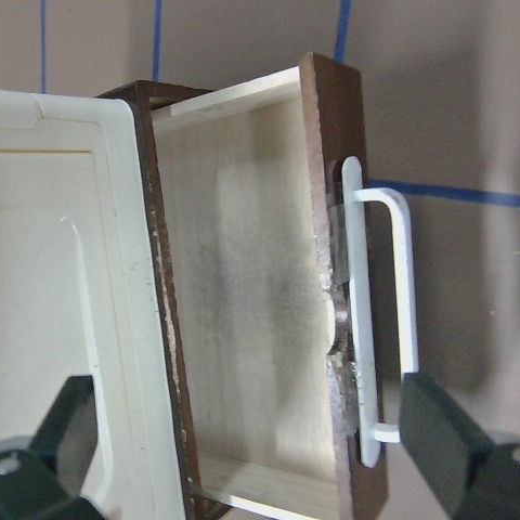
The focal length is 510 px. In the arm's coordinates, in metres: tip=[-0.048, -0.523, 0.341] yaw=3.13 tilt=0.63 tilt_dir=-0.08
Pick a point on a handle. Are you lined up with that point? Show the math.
Handle: pixel (376, 432)
Where the gripper would land, going straight down: (471, 248)
Gap right in the image ≈ -0.019 m
Gap up in the image ≈ -0.102 m
Image right, in the arm's axes = (cos(yaw), sin(yaw)) = (cos(3.13), sin(3.13)) = (-1.000, 0.012)
Image up, in the arm's axes = (-sin(yaw), cos(yaw)) = (-0.012, -1.000)
Move = gap right × image right + gap up × image up = -0.019 × (-1.000, 0.012) + (-0.102) × (-0.012, -1.000) = (0.020, 0.102) m
Target = tip + move = (-0.048, -0.523) + (0.020, 0.102) = (-0.028, -0.421) m
Distance to move = √(0.020² + 0.102²) = 0.104 m
Lined up (within 0.02 m)? 0.104 ≥ 0.02, so no
